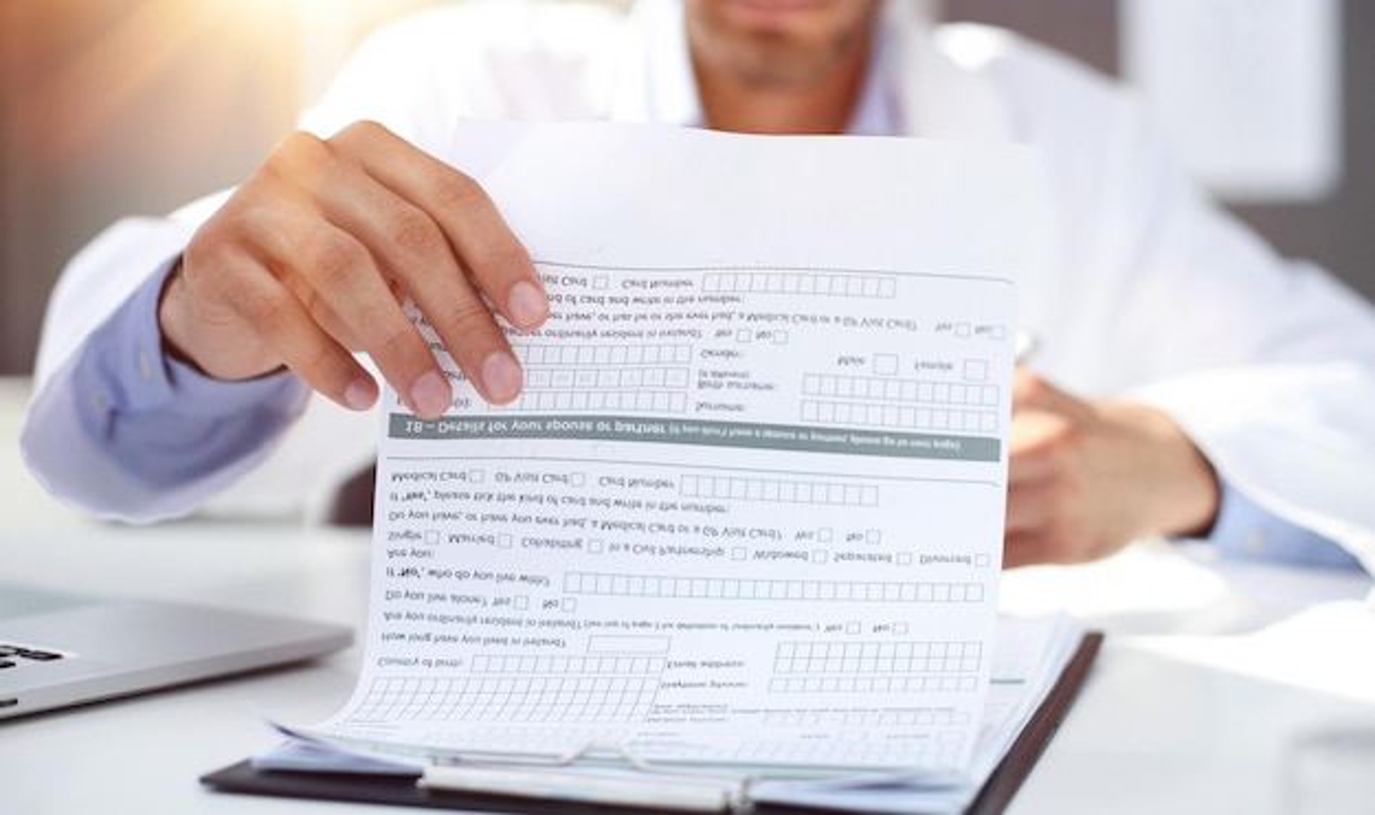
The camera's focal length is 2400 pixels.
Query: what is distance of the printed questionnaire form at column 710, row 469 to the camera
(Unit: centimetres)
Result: The distance from the camera to the printed questionnaire form at column 710, row 469 comes out to 81.3 cm.
